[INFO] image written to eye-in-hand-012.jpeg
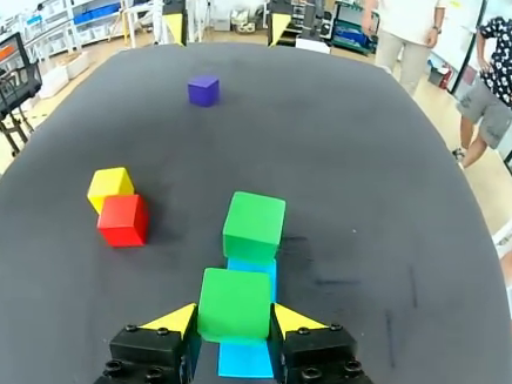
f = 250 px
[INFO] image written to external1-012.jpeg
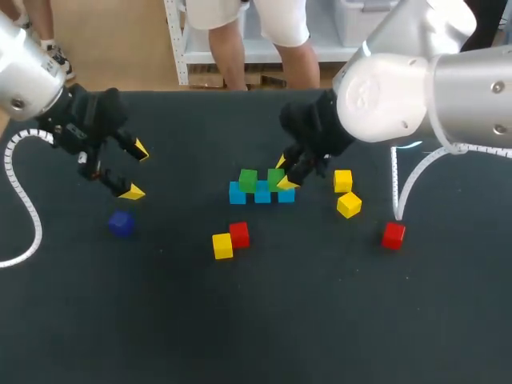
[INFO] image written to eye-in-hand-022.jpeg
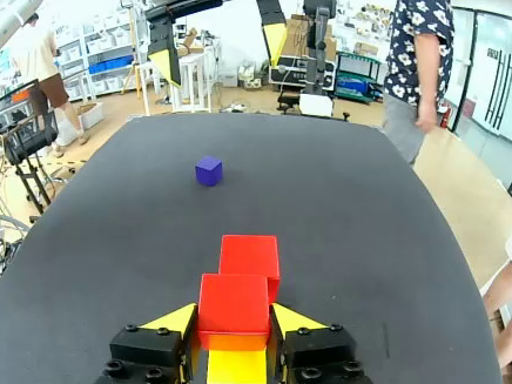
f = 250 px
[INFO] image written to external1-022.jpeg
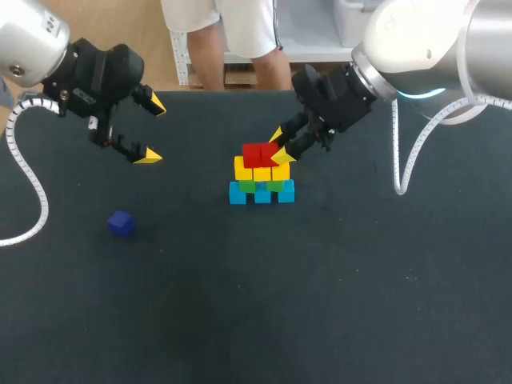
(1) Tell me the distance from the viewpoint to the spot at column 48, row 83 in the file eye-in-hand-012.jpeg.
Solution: Roughly 178.0 cm.
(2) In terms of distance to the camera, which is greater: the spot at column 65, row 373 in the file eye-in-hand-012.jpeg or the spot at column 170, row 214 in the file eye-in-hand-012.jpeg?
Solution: The spot at column 170, row 214 in the file eye-in-hand-012.jpeg.
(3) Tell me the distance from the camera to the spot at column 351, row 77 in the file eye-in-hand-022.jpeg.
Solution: Roughly 332.3 cm.
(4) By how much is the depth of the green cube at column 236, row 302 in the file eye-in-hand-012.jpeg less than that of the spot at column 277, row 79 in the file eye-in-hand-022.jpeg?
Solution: 303.8 cm.
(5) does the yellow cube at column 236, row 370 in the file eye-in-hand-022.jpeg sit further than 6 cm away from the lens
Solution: Yes.
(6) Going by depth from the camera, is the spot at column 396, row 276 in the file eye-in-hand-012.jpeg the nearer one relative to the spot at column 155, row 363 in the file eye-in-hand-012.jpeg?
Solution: No.
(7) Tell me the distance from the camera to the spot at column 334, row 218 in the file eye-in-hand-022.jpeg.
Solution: Roughly 32.4 cm.
